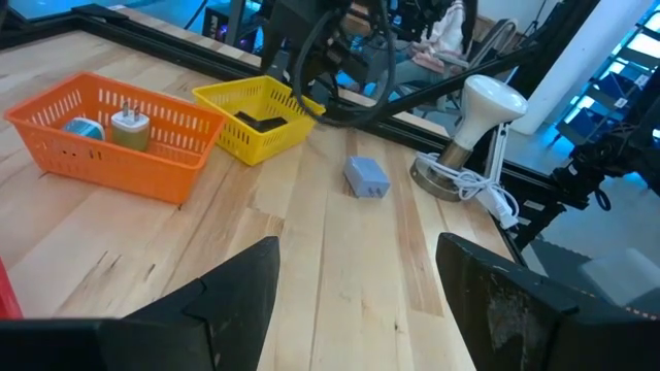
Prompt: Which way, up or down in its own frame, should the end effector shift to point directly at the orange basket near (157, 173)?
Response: Down.

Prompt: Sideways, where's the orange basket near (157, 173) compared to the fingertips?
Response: Left by 16.6 centimetres.

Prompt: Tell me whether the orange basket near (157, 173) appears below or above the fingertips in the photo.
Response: Above.

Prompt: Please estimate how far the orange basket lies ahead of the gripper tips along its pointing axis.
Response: 18.4 centimetres.

